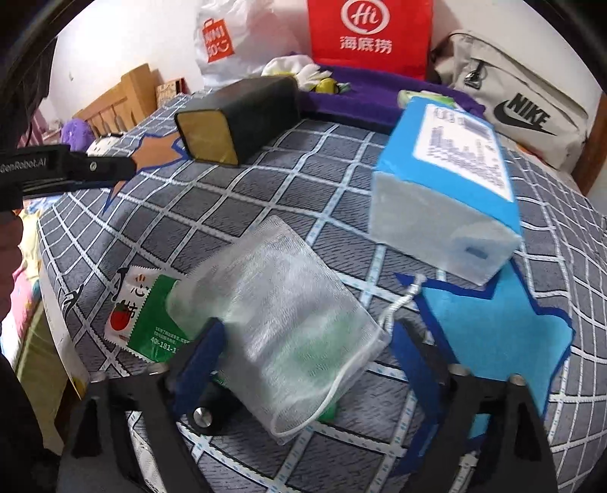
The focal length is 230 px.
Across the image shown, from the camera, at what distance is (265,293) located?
0.128 m

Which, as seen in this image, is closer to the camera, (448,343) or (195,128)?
(448,343)

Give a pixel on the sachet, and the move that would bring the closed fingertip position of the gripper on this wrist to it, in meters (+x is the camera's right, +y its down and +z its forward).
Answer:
(143, 318), offset (-0.107, 0.002, -0.009)

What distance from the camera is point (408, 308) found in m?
0.117

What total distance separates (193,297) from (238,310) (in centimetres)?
3.1

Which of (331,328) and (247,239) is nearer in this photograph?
(331,328)

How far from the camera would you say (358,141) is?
0.215m

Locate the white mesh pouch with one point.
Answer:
(280, 322)

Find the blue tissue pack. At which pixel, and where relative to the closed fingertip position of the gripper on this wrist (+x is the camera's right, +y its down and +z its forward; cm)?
(447,178), offset (6.8, -7.6, -3.2)

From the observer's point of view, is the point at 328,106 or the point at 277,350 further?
the point at 328,106

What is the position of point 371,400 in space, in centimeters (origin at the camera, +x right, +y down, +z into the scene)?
(3.0, 6.9, 9.5)

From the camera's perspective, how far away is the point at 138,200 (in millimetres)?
187

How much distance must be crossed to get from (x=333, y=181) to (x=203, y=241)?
109 millimetres

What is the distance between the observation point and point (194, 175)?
201 mm

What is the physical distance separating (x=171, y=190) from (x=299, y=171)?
124 millimetres

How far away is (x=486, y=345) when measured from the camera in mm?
99

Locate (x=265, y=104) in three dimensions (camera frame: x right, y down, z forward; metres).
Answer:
(-0.041, -0.147, 0.187)

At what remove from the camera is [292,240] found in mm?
147

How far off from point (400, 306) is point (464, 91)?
41.0cm

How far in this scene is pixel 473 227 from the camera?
96 mm
